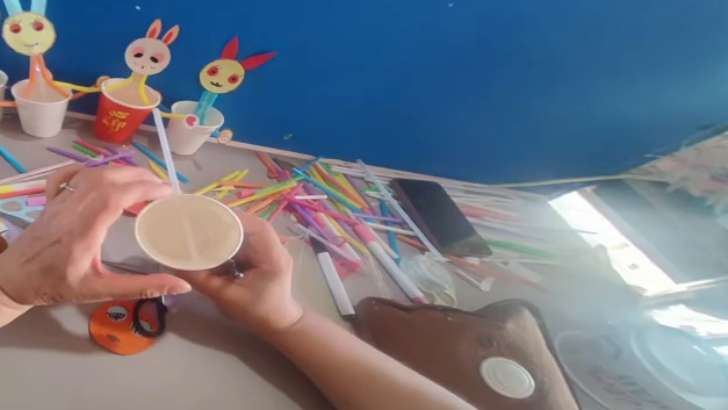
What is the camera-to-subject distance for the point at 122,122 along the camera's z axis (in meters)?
0.391

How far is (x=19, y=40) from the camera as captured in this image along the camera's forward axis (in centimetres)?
26.8

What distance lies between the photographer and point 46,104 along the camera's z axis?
1.067ft

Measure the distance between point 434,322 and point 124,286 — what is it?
32.5cm

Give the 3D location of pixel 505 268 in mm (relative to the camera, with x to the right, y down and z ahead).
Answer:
(153, 108, 652)

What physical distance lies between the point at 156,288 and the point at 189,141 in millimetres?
338

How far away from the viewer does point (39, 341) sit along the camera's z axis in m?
0.215

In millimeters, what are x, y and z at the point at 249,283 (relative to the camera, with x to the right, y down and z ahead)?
(-71, 78, 283)

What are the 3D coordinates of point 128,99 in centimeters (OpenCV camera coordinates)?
(-24.0, -17.1, 38.1)

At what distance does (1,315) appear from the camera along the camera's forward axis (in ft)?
0.515

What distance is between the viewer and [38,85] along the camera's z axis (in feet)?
1.016

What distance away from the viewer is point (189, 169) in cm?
46.6

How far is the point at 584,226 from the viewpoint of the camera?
889 mm

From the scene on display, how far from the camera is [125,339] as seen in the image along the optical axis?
0.267 meters
